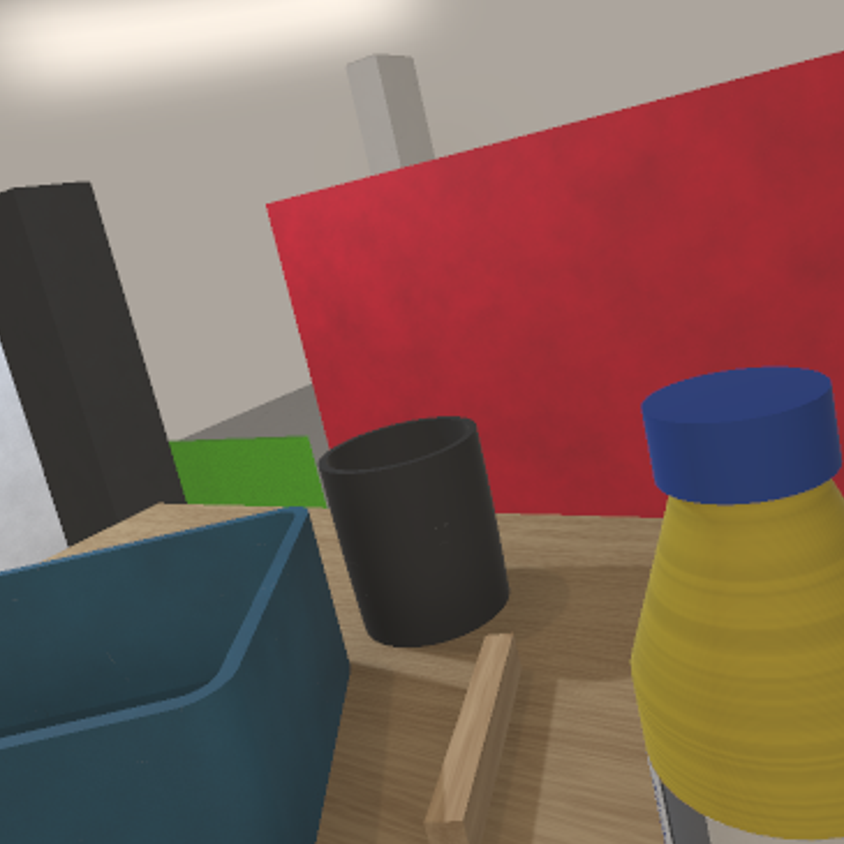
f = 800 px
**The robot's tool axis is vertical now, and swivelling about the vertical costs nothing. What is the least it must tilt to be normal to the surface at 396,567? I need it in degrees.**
~89°

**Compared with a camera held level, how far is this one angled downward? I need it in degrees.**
~14°

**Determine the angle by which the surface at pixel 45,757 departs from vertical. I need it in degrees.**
~0°

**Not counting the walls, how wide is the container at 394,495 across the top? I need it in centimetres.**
~7.1 cm

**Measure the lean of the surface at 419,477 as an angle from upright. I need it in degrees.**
~0°

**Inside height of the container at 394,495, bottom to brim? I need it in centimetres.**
~8.5 cm

